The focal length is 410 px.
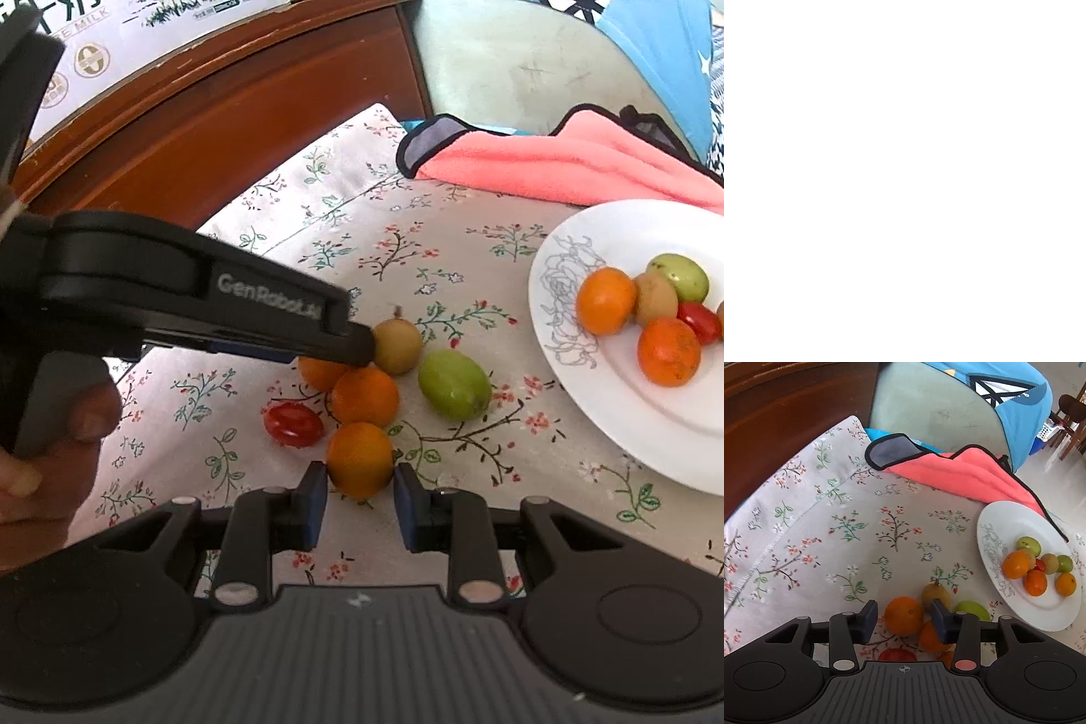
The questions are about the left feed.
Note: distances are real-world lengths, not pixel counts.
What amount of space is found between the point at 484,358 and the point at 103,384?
0.164 metres

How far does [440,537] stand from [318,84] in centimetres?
38.8

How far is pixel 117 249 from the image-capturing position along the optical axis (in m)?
0.067

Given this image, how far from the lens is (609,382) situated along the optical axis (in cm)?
15.9

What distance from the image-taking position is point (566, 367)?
0.167 metres

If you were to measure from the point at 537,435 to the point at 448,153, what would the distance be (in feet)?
0.747

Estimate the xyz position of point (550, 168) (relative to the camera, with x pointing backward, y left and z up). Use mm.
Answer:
(-257, -137, 142)

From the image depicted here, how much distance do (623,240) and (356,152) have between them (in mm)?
248

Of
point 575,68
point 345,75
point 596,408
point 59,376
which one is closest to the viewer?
point 59,376

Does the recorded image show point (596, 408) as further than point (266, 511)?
Yes

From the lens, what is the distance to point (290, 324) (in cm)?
9.8

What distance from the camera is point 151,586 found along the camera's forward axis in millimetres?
52

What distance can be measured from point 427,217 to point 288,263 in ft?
0.347

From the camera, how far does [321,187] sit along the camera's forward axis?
13.15 inches

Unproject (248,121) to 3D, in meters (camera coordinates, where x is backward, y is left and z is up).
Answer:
(-0.305, 0.097, 0.208)

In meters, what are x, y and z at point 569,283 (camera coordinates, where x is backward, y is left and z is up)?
(-0.199, -0.110, 0.042)

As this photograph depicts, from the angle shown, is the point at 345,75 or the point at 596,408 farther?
the point at 345,75

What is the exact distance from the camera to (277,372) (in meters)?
0.233

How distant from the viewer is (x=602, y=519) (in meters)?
0.134

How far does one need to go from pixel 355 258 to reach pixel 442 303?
0.079m

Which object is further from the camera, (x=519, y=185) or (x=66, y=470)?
(x=519, y=185)

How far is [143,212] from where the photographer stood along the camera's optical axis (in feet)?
0.944

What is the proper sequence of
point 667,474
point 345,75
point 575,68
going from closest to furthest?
point 667,474, point 575,68, point 345,75
